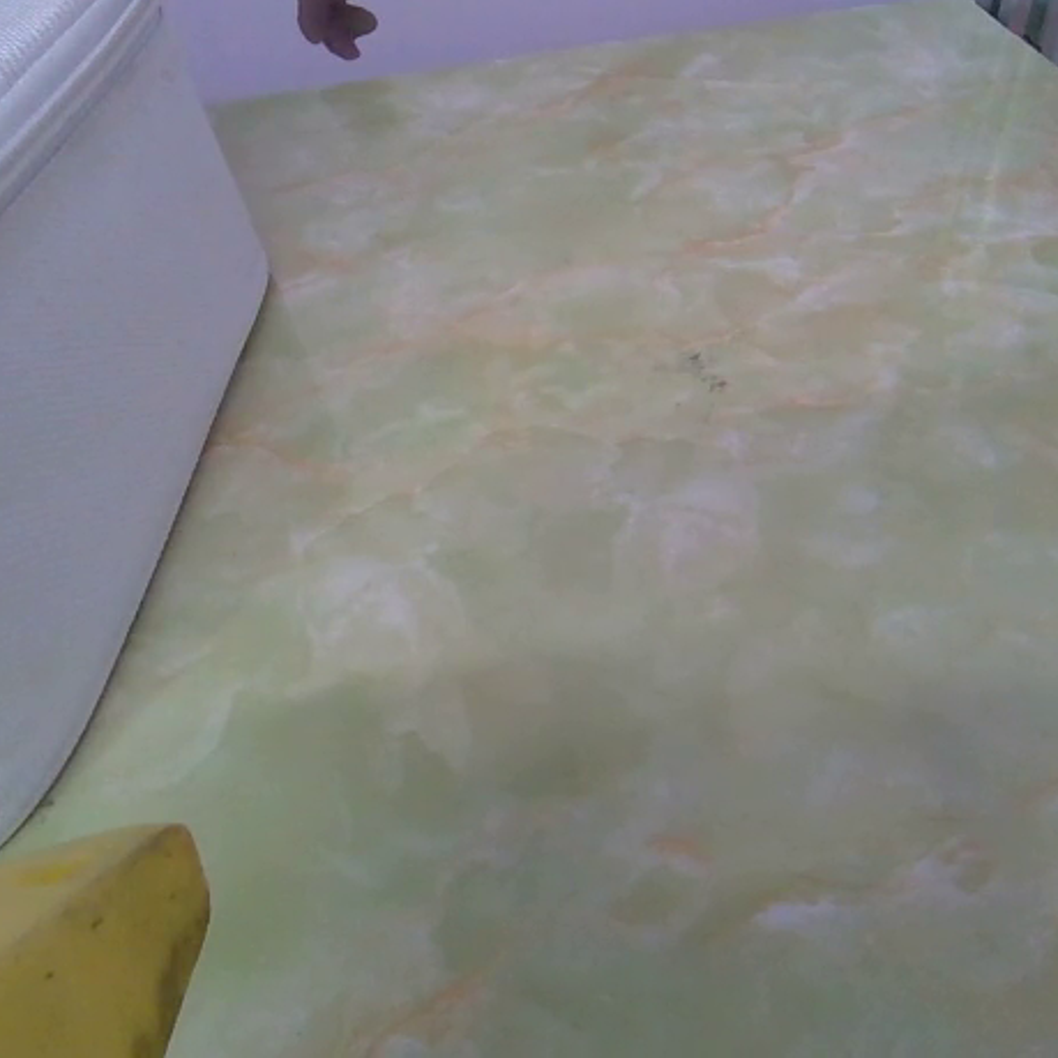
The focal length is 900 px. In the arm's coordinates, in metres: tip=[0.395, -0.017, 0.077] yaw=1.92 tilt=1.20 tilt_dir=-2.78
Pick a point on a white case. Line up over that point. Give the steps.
White case: at (79, 263)
Where the gripper would land: (670, 1025)
Error right in the image ≈ -0.111 m
Error up in the image ≈ 0.121 m
Image right, in the arm's axes = (cos(yaw), sin(yaw)) = (cos(1.92), sin(1.92)) = (-0.342, 0.940)
Image up, in the arm's axes = (-sin(yaw), cos(yaw)) = (-0.940, -0.342)
Move = error right · image right + error up · image up = -0.111 · (-0.342, 0.940) + 0.121 · (-0.940, -0.342) = (-0.076, -0.146) m
New position = tip + move = (0.395, -0.017) + (-0.076, -0.146) = (0.319, -0.163) m
Distance to move = √((-0.076)² + (-0.146)²) = 0.165 m
Lined up before moving (within 0.02 m)? 0.165 ≥ 0.02, so no
